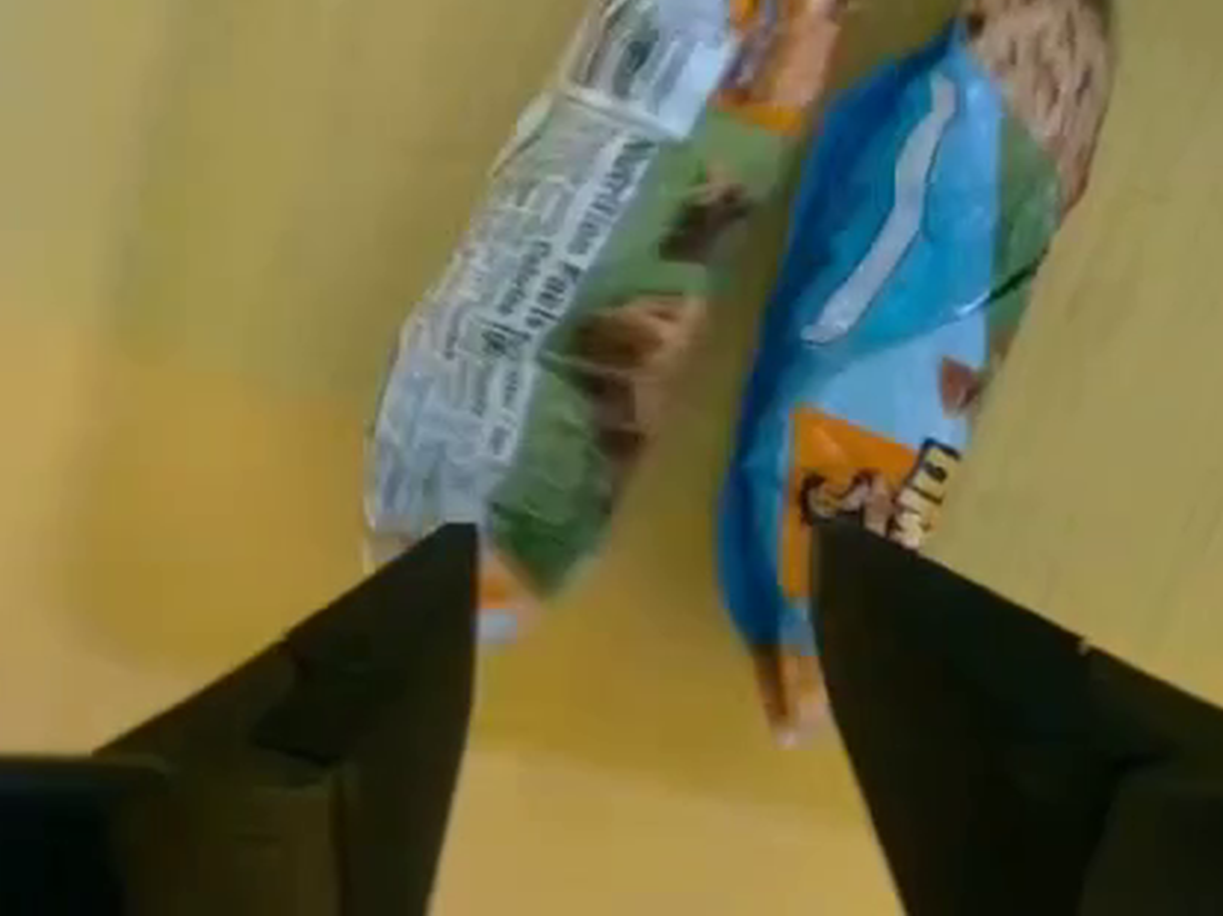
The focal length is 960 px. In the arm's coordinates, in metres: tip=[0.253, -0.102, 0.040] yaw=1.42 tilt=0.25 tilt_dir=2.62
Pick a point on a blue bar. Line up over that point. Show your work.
Blue bar: pixel (902, 296)
Going straight down, the gripper lands at: (550, 456)
Offset right in the picture ≈ 0.042 m
Offset up in the picture ≈ 0.030 m
Picture right, in the arm's axes = (cos(yaw), sin(yaw)) = (cos(1.42), sin(1.42)) = (0.150, 0.989)
Picture up, in the arm's axes = (-sin(yaw), cos(yaw)) = (-0.989, 0.150)
Move = offset right × picture right + offset up × picture up = 0.042 × (0.150, 0.989) + 0.030 × (-0.989, 0.150) = (-0.023, 0.046) m
New position = tip + move = (0.253, -0.102) + (-0.023, 0.046) = (0.230, -0.056) m
Length of the move = √((-0.023)² + 0.046²) = 0.051 m
Lined up to begin with (within 0.02 m)? 0.051 ≥ 0.02, so no
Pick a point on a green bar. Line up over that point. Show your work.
Green bar: pixel (592, 296)
Going straight down, the gripper lands at: (550, 456)
Offset right in the picture ≈ -0.001 m
Offset up in the picture ≈ 0.030 m
Picture right, in the arm's axes = (cos(yaw), sin(yaw)) = (cos(1.42), sin(1.42)) = (0.150, 0.989)
Picture up, in the arm's axes = (-sin(yaw), cos(yaw)) = (-0.989, 0.150)
Move = offset right × picture right + offset up × picture up = -0.001 × (0.150, 0.989) + 0.030 × (-0.989, 0.150) = (-0.030, 0.004) m
New position = tip + move = (0.253, -0.102) + (-0.030, 0.004) = (0.223, -0.098) m
Length of the move = √((-0.030)² + 0.004²) = 0.030 m
Lined up to begin with (within 0.02 m)? 0.030 ≥ 0.02, so no
